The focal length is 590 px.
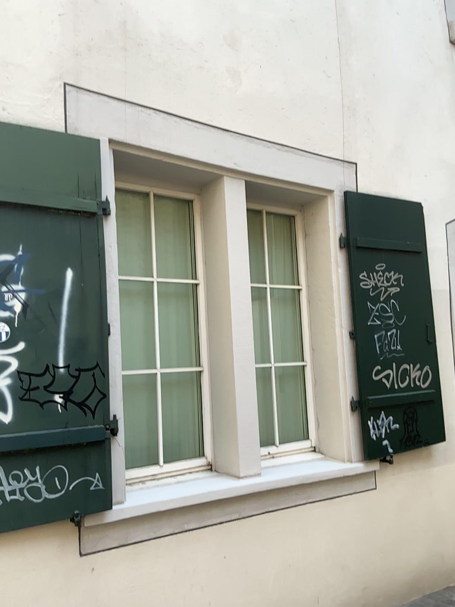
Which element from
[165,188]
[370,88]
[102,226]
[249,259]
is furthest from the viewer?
[370,88]

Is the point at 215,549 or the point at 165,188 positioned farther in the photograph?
the point at 165,188

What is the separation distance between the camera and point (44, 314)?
245 centimetres

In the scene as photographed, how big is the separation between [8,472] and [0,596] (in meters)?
0.48

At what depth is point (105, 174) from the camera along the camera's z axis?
276cm

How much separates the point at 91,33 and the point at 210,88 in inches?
27.6

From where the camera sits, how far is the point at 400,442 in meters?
3.92

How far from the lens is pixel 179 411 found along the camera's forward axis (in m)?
3.31

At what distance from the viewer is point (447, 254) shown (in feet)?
14.3

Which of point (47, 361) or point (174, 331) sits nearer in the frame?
point (47, 361)

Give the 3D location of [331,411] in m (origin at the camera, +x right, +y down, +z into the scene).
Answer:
(0.66, 0.68, 3.74)

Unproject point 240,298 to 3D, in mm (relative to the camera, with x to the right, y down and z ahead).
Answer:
(71, -28, 3247)

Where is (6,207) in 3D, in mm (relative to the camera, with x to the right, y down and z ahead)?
(-916, -398, 2419)

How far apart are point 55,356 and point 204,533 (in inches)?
46.8

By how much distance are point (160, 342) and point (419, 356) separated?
1882mm

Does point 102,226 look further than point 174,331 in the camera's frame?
No

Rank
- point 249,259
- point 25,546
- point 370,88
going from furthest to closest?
point 370,88, point 249,259, point 25,546

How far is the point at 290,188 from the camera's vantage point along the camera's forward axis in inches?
142

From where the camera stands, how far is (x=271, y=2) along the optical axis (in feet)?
11.7

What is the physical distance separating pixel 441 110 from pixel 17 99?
3370 millimetres

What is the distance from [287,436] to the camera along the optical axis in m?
3.74

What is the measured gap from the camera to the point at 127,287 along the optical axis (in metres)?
3.09

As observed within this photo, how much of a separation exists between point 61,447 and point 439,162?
351 cm
